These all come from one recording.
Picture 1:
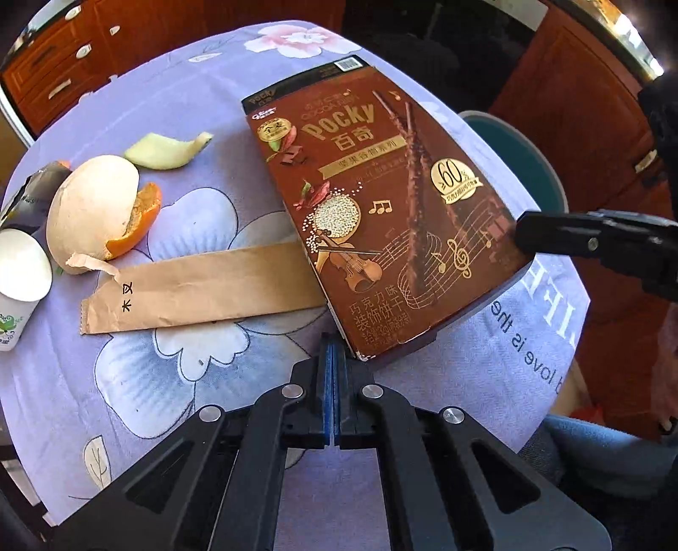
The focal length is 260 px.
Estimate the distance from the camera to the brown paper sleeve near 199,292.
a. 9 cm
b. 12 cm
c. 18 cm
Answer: b
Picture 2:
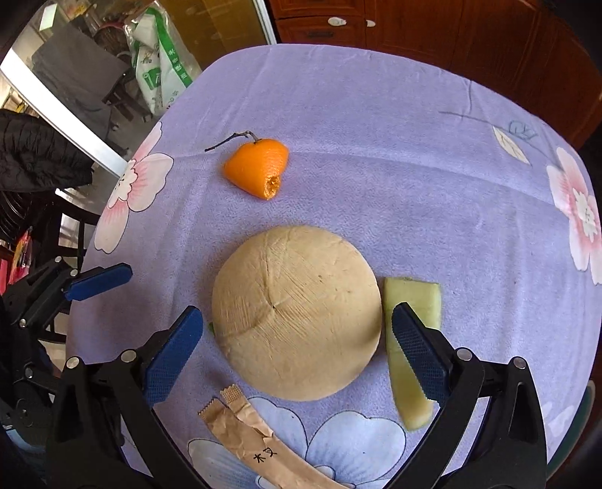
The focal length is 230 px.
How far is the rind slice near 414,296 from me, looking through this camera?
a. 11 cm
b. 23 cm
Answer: a
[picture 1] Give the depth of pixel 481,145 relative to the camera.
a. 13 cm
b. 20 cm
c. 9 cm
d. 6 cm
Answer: b
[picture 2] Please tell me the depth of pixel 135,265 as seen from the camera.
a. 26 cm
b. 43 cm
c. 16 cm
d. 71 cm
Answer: c
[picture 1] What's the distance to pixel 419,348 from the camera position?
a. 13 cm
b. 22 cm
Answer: a
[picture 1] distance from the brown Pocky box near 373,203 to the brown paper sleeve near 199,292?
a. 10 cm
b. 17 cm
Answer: a
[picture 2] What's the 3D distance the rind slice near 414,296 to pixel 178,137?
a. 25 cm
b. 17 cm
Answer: a
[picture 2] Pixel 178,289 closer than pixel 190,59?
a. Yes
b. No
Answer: a
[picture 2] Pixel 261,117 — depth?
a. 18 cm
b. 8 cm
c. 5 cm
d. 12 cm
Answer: a
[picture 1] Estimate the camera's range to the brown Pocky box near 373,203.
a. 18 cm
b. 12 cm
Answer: b
